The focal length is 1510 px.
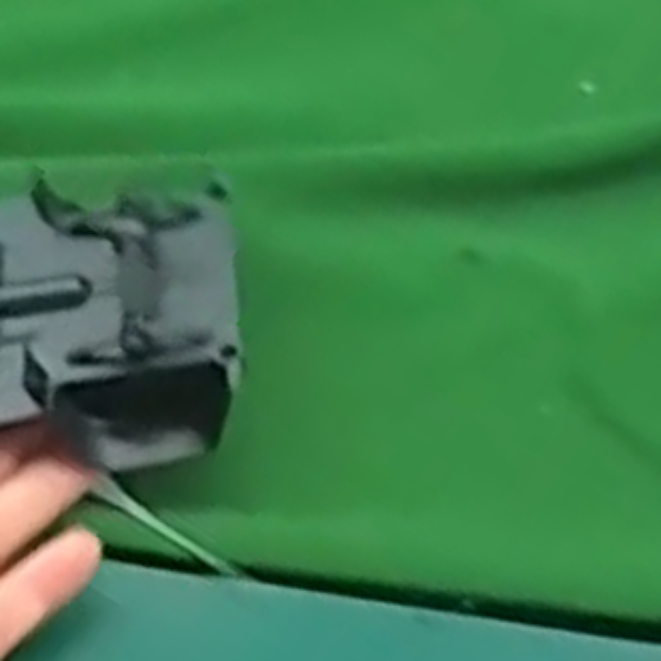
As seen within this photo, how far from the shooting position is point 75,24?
0.478m

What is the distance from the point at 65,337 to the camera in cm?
37.5

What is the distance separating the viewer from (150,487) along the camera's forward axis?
1.237 ft

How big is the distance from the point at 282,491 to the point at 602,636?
85 millimetres

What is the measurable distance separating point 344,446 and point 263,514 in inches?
1.02

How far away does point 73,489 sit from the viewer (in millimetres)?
376

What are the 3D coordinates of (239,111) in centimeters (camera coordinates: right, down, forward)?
(-2.7, -6.5, 45.1)

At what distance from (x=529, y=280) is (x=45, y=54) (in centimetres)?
16.9

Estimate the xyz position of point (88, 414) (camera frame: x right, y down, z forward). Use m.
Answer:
(-0.057, 0.019, 0.375)

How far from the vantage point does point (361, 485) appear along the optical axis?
15.22 inches

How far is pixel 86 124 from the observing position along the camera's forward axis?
457 millimetres

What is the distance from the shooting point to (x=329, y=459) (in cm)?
38.7

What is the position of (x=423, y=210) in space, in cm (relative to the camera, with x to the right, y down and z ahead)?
(2.6, -3.4, 42.7)

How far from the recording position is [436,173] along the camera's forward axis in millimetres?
435

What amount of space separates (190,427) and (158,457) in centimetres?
1.0

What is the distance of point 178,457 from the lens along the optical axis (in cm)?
37.6

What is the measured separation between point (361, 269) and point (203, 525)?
8.1 centimetres
